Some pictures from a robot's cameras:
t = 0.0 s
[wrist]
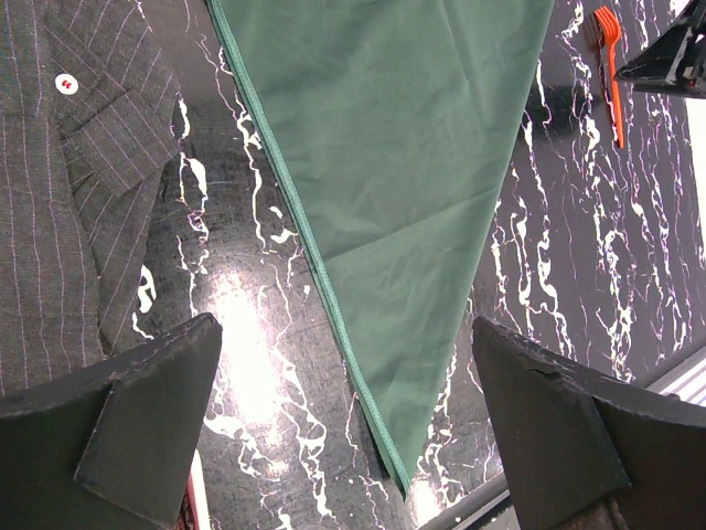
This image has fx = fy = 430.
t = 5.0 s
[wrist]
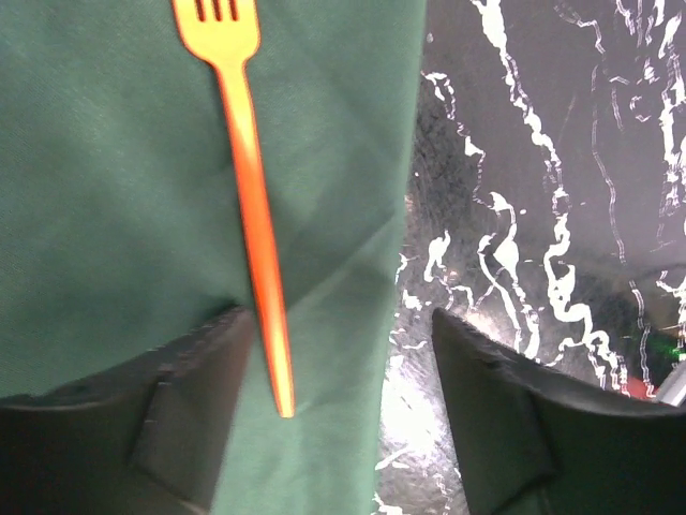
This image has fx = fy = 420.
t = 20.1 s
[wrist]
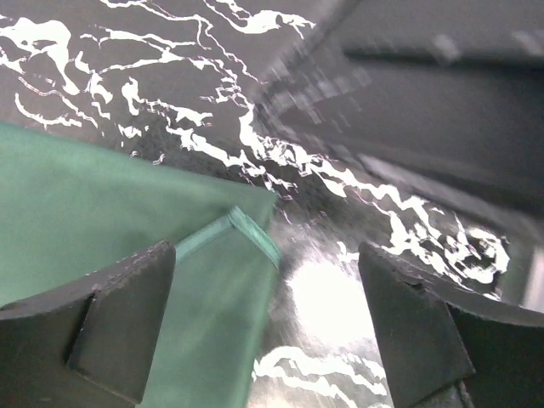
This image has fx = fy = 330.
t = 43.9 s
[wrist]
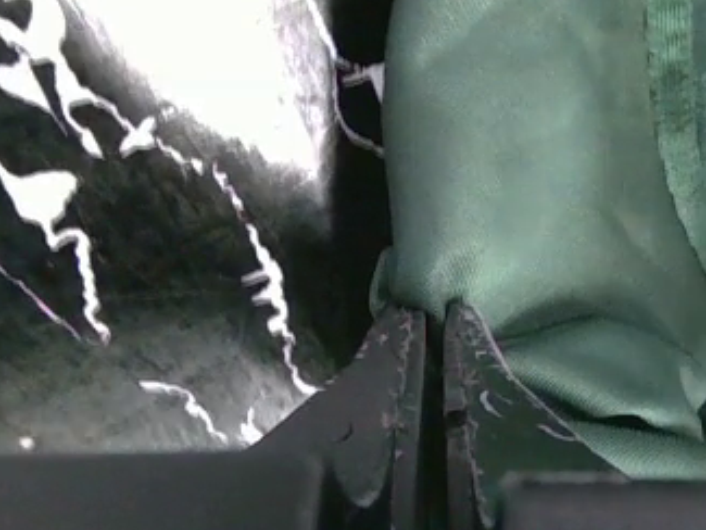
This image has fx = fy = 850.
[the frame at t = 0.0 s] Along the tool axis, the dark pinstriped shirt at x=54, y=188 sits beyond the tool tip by 0.108 m.
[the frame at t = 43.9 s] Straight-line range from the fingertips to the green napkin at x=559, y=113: 0.043 m.
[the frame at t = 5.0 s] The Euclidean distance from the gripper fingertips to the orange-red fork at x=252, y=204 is 0.049 m.
